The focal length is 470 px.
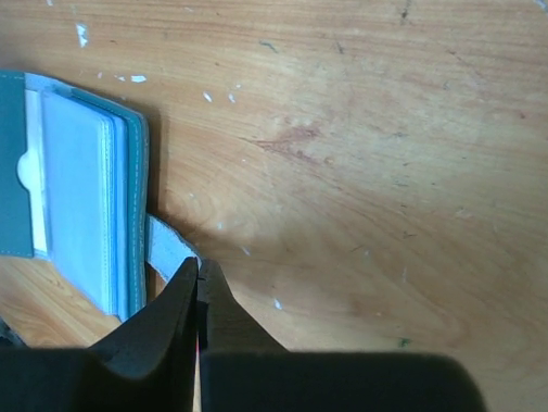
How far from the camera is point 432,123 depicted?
11.6 cm

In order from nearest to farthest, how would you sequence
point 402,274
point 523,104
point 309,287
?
1. point 523,104
2. point 402,274
3. point 309,287

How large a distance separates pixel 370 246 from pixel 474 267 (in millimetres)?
27

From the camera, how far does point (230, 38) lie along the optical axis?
14.6cm

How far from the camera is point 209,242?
0.175m

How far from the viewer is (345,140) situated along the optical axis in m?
0.131

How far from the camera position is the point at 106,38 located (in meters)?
0.184

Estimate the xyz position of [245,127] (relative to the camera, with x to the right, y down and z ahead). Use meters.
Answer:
(-0.010, -0.025, 0.151)

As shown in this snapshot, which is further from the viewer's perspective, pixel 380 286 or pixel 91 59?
pixel 91 59

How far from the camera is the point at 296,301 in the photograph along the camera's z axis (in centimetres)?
15.6

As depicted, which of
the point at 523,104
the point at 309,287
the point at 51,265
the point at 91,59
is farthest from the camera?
the point at 51,265

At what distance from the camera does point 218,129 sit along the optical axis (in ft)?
0.521

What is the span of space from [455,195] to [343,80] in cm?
4.1

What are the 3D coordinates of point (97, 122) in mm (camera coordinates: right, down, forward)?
(-69, -32, 174)

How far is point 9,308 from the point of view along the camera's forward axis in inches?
13.12

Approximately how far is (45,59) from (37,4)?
25 mm

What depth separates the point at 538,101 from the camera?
0.103m

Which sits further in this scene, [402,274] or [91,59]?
[91,59]

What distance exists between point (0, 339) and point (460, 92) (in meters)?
0.395

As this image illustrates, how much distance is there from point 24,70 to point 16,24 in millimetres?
23

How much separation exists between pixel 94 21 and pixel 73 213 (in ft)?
0.278

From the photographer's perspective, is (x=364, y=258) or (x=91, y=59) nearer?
(x=364, y=258)

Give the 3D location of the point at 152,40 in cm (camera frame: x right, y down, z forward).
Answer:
(-4.5, -6.1, 16.8)
